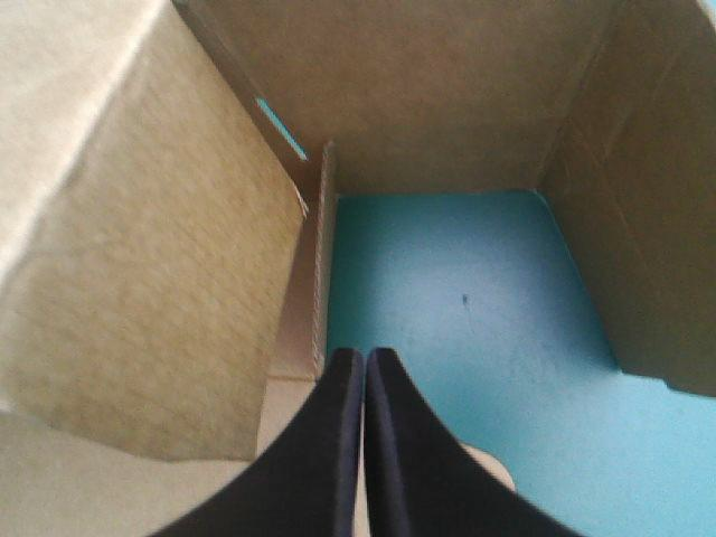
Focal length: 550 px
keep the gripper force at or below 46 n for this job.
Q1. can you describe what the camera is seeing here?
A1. brown cardboard-like panels stand around a flat teal surface with a small dark mark on it. a large brown panel fills much of the left side, and dark gripper fingers poke in from the bottom middle.

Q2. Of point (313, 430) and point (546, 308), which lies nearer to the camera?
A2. point (313, 430)

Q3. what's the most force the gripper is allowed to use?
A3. the gripper can use up to 46 n.

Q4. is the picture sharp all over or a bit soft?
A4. a bit soft and blurry

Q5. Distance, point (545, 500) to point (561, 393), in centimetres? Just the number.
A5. 4.8

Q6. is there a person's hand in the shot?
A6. no, none in view

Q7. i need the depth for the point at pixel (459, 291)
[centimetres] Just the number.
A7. 28.3

